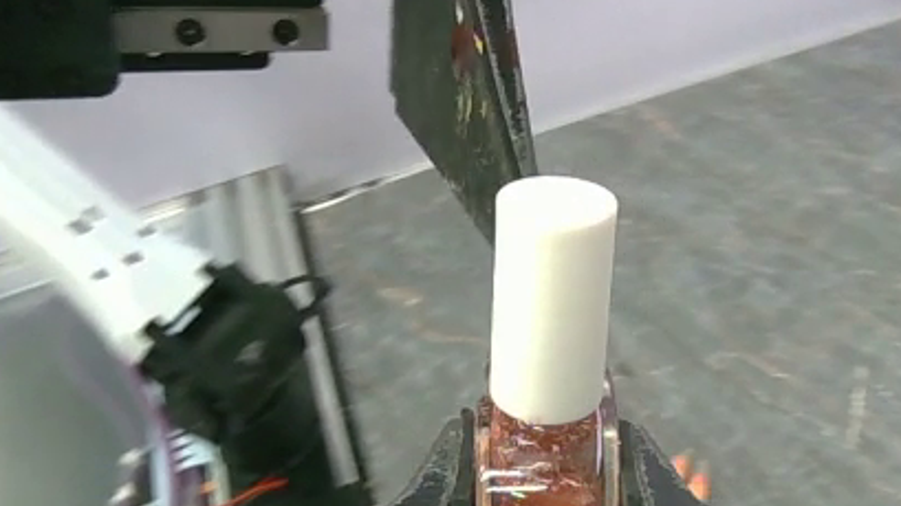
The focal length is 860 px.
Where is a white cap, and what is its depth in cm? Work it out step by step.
Location: (554, 256)
Edge pixels: (547, 424), (558, 178)
Size in pixels = √((558 − 547)² + (424 − 178)²) = 246 px
Real size ≈ 3.3 cm
Depth = focal length × real size / size in pixels = 860 × 3.3 / 246 = 11.5 cm
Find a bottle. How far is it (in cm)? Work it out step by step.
Location: (549, 423)
Edge pixels: (479, 409), (613, 409)
Size in pixels = 613 − 479 = 134 px
Real size ≈ 1.9 cm
Depth = focal length × real size / size in pixels = 860 × 1.9 / 134 = 12.2 cm
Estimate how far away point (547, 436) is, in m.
0.12
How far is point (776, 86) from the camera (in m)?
0.79
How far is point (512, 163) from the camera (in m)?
0.15
